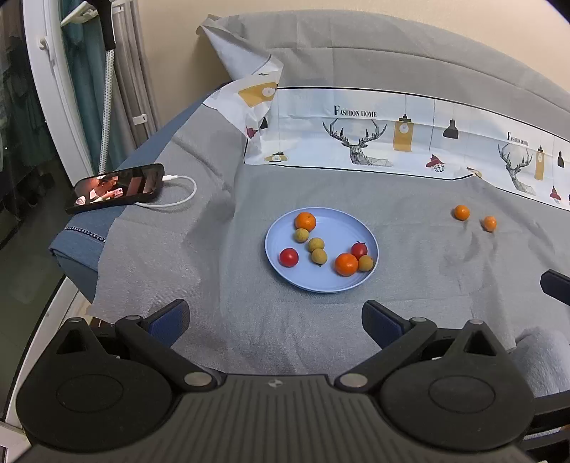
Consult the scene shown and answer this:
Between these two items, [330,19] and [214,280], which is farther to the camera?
[330,19]

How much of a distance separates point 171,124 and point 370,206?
0.470 metres

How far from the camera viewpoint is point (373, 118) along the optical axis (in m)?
0.683

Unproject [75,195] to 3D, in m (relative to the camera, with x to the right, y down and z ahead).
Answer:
(-0.309, -0.065, 0.313)

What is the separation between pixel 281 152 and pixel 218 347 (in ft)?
1.807

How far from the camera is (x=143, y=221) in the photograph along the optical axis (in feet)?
1.005

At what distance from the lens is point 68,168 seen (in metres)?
0.795

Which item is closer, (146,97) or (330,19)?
(330,19)

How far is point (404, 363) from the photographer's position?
6.6 centimetres

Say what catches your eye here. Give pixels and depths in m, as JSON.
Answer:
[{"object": "blue plate", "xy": [331, 285], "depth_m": 0.411}, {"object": "grey cloth", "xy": [285, 331], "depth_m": 0.359}, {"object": "phone", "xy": [118, 188], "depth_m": 0.324}, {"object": "printed sheet", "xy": [356, 139], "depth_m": 0.733}]

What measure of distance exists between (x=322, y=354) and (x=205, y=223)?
0.247 metres

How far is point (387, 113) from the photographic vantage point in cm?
66.6

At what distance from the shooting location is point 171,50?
2.509ft

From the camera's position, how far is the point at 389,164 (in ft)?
2.234

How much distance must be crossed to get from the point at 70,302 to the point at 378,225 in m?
1.163

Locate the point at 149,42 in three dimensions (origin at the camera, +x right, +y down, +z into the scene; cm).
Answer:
(-50.8, -77.1, 73.8)

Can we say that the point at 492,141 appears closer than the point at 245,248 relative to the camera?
No

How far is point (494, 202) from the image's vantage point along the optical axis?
1.776 feet
